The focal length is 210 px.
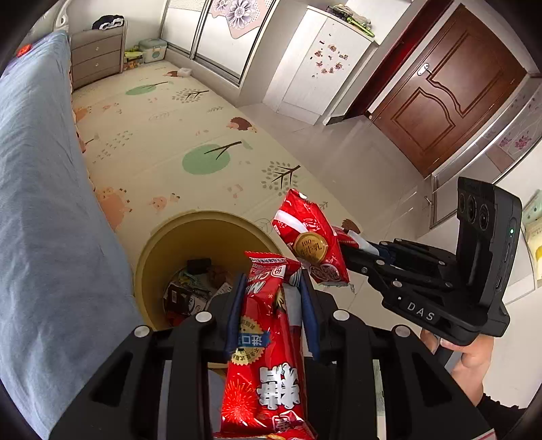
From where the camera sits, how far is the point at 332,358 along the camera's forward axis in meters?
0.065

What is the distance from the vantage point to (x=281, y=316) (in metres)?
0.092

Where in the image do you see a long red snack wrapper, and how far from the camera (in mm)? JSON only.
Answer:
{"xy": [267, 355], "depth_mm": 81}

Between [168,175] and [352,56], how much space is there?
44.31 inches

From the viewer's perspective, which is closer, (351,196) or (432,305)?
(432,305)

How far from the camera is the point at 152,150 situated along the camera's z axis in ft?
2.353

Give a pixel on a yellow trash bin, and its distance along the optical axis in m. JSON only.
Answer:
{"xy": [159, 244], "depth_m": 0.341}

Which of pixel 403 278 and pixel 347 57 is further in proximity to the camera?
pixel 347 57

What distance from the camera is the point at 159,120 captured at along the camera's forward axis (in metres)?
0.806

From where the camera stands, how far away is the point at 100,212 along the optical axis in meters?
0.323

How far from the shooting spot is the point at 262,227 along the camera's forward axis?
0.746 m

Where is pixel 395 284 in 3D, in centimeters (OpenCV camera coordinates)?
(7.9, 3.7, 11.4)

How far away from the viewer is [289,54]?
2.917 ft

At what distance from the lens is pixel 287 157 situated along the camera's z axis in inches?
39.15

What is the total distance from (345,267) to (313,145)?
1.196 meters

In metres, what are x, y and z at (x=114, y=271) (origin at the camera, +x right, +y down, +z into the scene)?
(-0.212, 0.061, 0.216)

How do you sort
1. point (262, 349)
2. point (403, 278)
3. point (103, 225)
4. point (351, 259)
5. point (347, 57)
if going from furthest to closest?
1. point (347, 57)
2. point (103, 225)
3. point (351, 259)
4. point (403, 278)
5. point (262, 349)

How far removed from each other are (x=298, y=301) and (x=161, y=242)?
12.93 inches

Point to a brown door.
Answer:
(450,88)

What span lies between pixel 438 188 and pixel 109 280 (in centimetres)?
224.0

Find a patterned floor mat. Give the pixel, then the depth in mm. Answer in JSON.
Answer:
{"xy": [176, 128], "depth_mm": 819}
